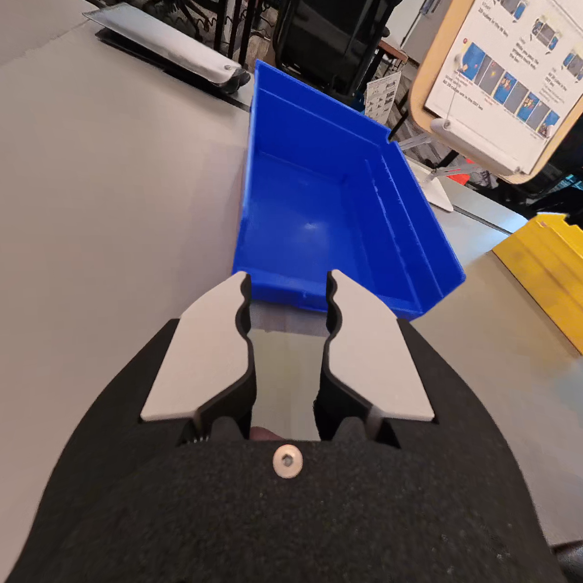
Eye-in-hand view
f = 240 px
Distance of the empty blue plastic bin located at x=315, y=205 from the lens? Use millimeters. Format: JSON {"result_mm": 369}
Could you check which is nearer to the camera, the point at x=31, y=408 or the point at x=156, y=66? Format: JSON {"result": "point at x=31, y=408"}
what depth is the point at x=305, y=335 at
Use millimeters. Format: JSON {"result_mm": 247}
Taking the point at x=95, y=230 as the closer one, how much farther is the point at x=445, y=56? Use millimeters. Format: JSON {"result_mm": 161}
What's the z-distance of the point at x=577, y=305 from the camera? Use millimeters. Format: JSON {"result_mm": 460}
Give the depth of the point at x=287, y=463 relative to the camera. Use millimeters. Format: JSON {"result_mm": 52}
